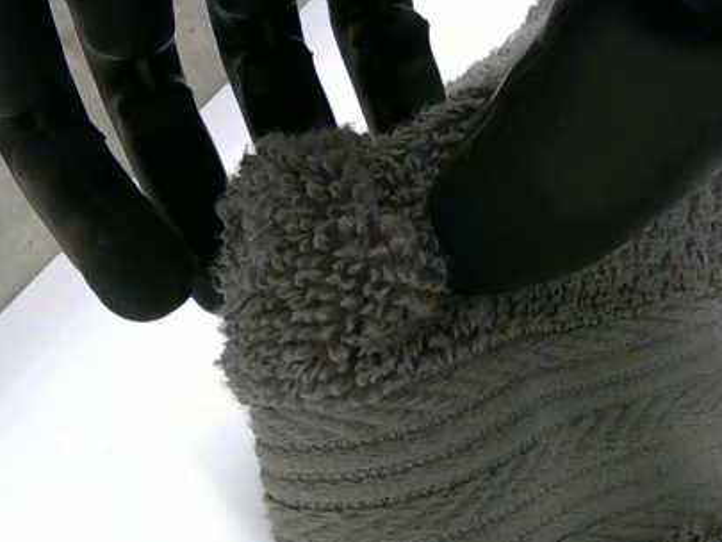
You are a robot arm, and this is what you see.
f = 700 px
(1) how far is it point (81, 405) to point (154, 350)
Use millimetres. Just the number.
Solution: 50
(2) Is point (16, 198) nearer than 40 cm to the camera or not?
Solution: no
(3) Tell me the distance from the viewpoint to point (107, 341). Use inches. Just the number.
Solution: 15
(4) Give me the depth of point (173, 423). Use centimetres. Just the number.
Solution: 29
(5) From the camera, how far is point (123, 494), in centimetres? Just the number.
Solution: 27
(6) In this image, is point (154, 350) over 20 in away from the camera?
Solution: no
